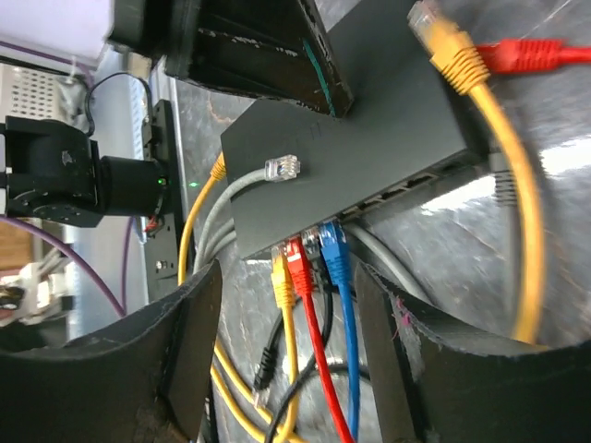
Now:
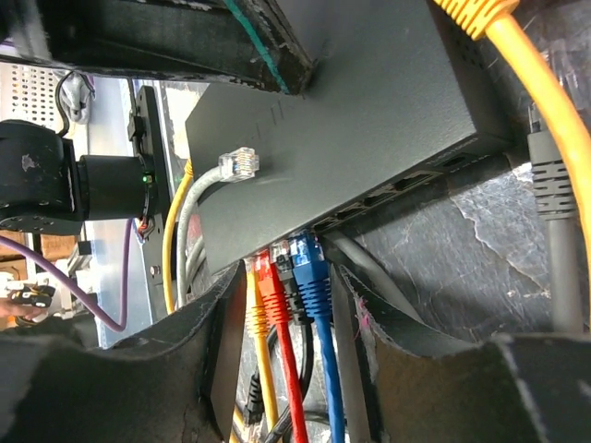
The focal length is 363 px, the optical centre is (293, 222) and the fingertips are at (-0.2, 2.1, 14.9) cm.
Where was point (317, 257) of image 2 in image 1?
[341, 240]
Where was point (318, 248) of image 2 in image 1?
[342, 233]
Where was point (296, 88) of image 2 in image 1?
[341, 113]
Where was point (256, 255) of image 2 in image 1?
[288, 240]
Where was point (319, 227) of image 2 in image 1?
[343, 217]
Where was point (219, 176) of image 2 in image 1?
[264, 176]
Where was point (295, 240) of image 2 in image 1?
[324, 226]
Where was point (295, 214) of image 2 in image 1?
[326, 206]
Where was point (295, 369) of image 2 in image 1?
[317, 328]
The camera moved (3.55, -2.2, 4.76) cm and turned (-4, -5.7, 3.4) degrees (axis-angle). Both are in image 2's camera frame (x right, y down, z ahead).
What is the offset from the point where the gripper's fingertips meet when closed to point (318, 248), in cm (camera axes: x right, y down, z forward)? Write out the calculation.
Match in image 1: (342, 233)
Lens distortion: small
Corrected for the turn = (342, 233) rotated by (4, 5.7, -3.4) degrees = (379, 204)
Parallax in x = 379 - 318 = 61 px
Pixels from centre = 379 - 293 = 86 px
Depth = (focal length × move right - pixels from centre × move ahead) / parallax = (363 × 3.55 - 86 × 4.76) / 61 = (1288.65 - 409.36) / 61 = 879.29 / 61 = 14.4 cm
Right of the camera = (x - centre x) × depth / focal length = (318 - 293) × 14.4 / 363 = 1.0 cm
Down from the camera = (y - centre y) × depth / focal length = (248 - 222) × 14.4 / 363 = 1.0 cm
From the fingertips = (right, down, depth) - fingertips = (1.0, 1.0, 14.4) - (-0.2, 2.1, 14.9) = (1.2, -1.1, -0.5) cm
Is that point where the fingertips would close? maybe
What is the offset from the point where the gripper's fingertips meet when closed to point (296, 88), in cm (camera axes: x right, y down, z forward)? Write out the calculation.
Match in image 1: (341, 113)
Lens distortion: small
Corrected for the turn = (341, 113) rotated by (4, 5.7, -3.4) degrees = (372, 79)
Parallax in x = 372 - 296 = 76 px
Pixels from centre = 372 - 293 = 79 px
Depth = (focal length × move right - pixels from centre × move ahead) / parallax = (363 × 3.55 - 79 × 4.76) / 76 = (1288.65 - 376.04) / 76 = 912.61 / 76 = 12.0 cm
Right of the camera = (x - centre x) × depth / focal length = (296 - 293) × 12.0 / 363 = 0.1 cm
Down from the camera = (y - centre y) × depth / focal length = (88 - 222) × 12.0 / 363 = -4.4 cm
From the fingertips = (right, down, depth) - fingertips = (0.1, -4.4, 12.0) - (-0.2, 2.1, 14.9) = (0.3, -6.5, -2.9) cm
Is that point where the fingertips would close? no
